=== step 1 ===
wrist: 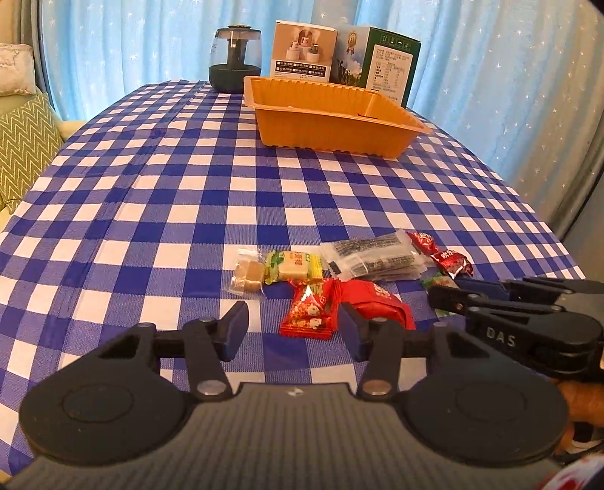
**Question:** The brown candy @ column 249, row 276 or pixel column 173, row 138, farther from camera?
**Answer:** pixel column 173, row 138

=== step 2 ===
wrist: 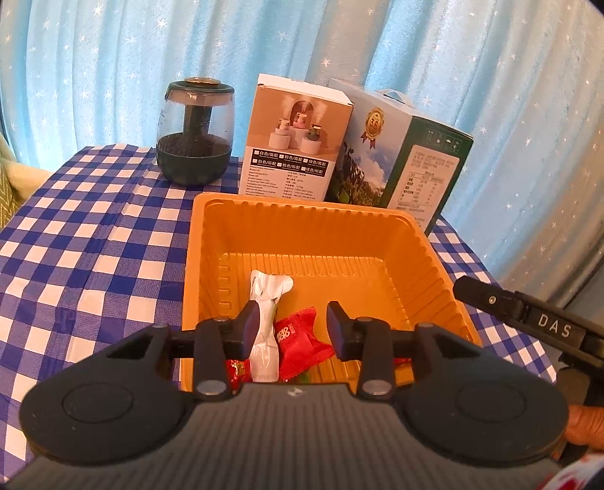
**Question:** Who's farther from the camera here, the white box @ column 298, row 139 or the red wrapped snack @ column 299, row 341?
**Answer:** the white box

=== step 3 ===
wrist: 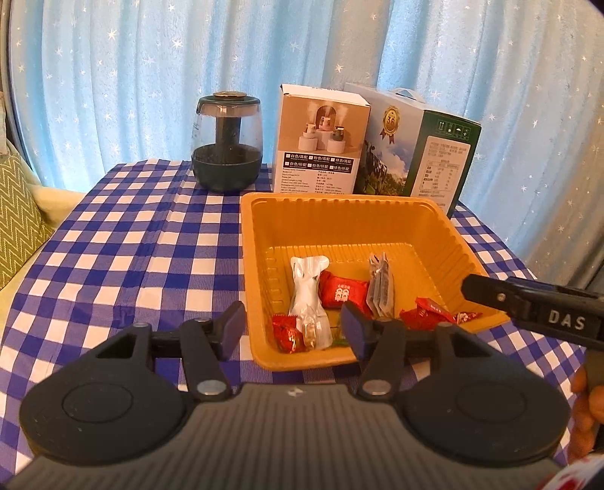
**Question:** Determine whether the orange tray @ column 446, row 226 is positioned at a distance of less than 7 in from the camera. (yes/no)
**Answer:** no

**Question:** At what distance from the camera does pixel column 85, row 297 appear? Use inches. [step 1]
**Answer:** 6.6 in

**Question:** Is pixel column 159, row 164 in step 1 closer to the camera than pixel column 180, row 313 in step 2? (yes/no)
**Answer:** no

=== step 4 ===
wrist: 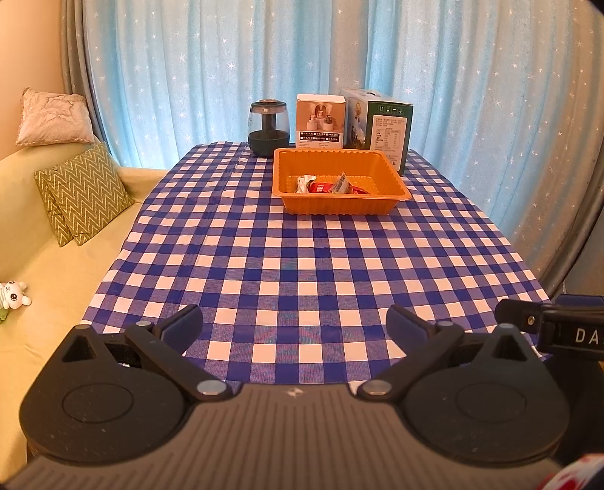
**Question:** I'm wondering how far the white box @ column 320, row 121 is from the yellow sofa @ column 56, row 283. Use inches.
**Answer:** 44.5 in

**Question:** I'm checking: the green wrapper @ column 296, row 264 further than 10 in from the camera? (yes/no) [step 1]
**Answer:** no

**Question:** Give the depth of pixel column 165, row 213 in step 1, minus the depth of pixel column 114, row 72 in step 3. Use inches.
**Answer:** -13.6 in

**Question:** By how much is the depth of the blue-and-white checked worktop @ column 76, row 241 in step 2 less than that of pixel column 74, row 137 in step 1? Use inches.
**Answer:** 3.0 in

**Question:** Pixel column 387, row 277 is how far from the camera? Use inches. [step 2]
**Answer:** 14.0 in

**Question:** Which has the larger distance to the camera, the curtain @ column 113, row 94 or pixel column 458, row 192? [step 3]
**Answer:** the curtain @ column 113, row 94

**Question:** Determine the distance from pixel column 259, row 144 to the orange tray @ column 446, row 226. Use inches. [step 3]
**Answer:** 13.1 in

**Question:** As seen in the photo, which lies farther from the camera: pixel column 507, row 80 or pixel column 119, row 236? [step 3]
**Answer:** pixel column 507, row 80

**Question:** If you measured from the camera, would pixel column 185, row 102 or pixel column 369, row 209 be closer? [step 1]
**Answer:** pixel column 369, row 209

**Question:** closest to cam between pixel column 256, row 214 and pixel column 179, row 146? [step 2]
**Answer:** pixel column 256, row 214

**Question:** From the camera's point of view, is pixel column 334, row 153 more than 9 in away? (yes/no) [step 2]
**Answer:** yes

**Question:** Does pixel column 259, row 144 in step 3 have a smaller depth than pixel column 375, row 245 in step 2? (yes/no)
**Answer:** no

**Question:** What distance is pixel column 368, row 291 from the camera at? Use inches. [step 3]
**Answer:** 11.2 in

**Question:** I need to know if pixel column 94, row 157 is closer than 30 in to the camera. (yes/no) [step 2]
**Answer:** yes

